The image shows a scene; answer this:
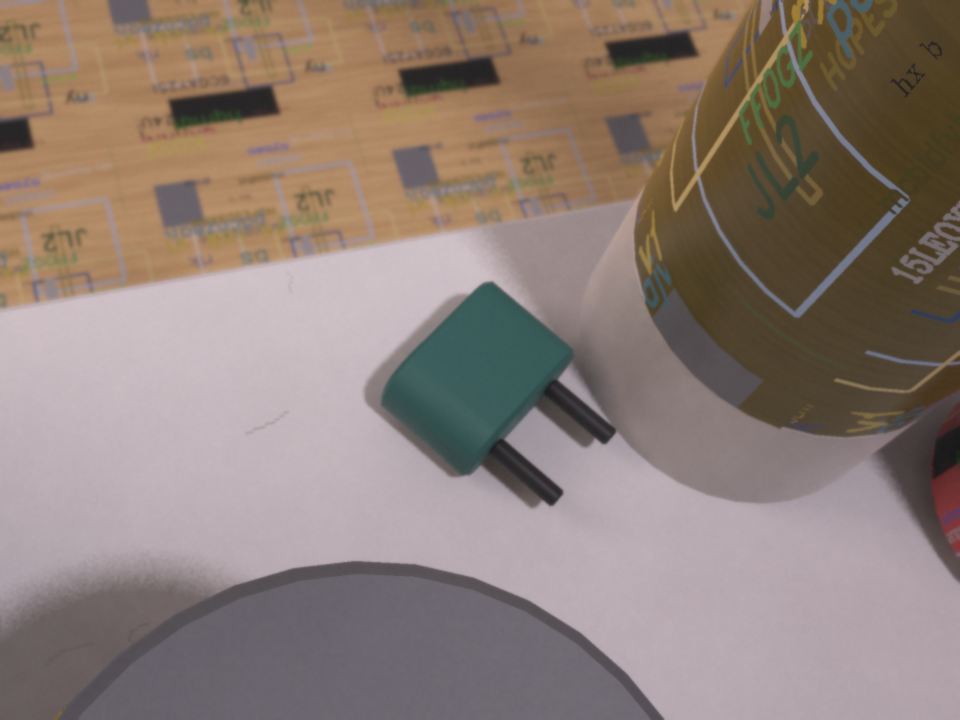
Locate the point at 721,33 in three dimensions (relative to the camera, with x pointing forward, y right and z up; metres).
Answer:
(1.221, 0.225, 0.304)

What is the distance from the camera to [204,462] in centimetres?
27.0

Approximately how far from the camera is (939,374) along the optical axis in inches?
9.07

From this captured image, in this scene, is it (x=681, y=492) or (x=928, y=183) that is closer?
(x=928, y=183)

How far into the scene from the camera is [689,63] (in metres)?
1.20

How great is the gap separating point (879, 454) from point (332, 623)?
0.20 metres

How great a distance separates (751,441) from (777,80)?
8.6 cm

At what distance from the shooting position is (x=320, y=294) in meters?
0.29

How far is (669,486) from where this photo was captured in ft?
0.95

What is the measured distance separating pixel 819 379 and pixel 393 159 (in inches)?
34.65

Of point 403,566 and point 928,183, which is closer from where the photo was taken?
point 403,566

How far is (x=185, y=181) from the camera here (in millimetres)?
1040

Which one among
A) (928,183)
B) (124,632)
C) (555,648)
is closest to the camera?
(555,648)

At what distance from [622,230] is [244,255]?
0.78 metres

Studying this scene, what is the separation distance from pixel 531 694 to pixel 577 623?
135 millimetres

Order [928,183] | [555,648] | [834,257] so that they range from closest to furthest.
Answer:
[555,648] → [928,183] → [834,257]

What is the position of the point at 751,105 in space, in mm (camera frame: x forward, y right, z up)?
(210, 44, 41)

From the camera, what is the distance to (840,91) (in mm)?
188

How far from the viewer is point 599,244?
31.2 cm

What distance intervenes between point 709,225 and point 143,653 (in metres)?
0.13

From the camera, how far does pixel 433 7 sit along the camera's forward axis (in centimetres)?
116.4

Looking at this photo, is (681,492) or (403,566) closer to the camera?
(403,566)

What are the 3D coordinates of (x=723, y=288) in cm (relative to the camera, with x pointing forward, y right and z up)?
(23.3, 4.3, 1.3)
